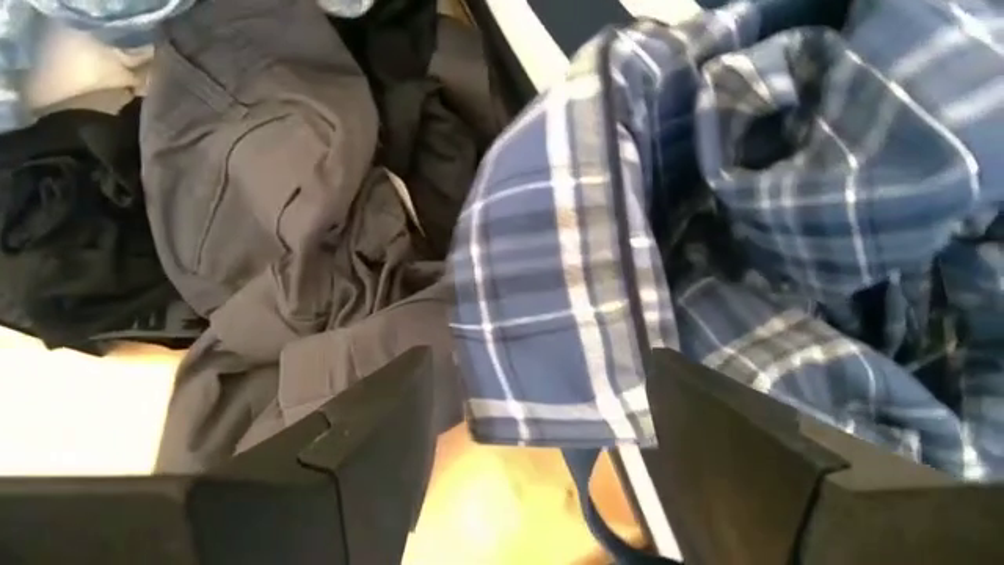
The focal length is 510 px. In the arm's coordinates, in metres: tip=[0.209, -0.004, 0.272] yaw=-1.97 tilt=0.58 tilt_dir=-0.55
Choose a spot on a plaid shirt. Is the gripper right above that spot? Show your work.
Plaid shirt: pixel (739, 234)
Where the gripper would land: (524, 375)
Error right in the picture ≈ 0.074 m
Error up in the picture ≈ 0.048 m
Picture right, in the arm's axes = (cos(yaw), sin(yaw)) = (cos(-1.97), sin(-1.97)) = (-0.389, -0.921)
Picture up, in the arm's axes = (-sin(yaw), cos(yaw)) = (0.921, -0.389)
Move = error right · picture right + error up · picture up = 0.074 · (-0.389, -0.921) + 0.048 · (0.921, -0.389) = (0.015, -0.087) m
New position = tip + move = (0.209, -0.004) + (0.015, -0.087) = (0.224, -0.091) m
Distance to move = √(0.015² + (-0.087)²) = 0.088 m
Lined up (within 0.02 m)? 0.088 ≥ 0.02, so no
